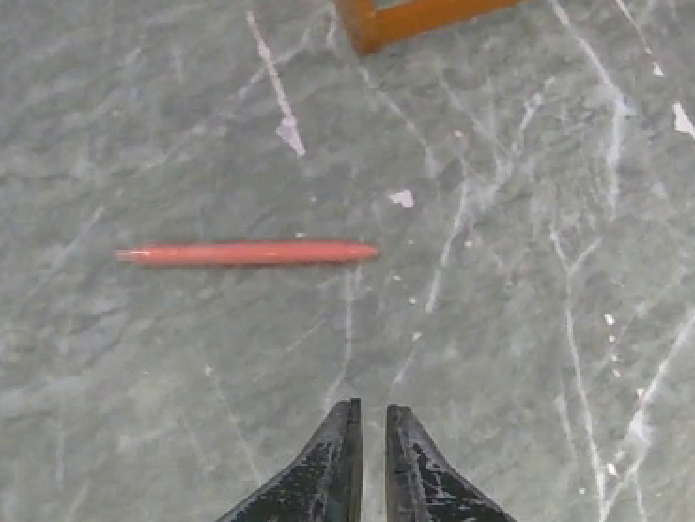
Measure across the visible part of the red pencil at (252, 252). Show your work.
True size: about 14.8 cm
Edge pixels: (117, 252), (378, 252)
Size in pixels = 378 - 117 = 261 px
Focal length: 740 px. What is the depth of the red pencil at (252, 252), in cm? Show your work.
Distance from the camera = focal length * true size / size in pixels = 740 * 14.8 / 261 = 42.0 cm
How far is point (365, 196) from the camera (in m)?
0.429
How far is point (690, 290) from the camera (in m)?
0.418
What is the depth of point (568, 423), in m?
0.398
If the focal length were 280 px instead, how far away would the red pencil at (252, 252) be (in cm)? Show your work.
Distance from the camera = focal length * true size / size in pixels = 280 * 14.8 / 261 = 15.9 cm
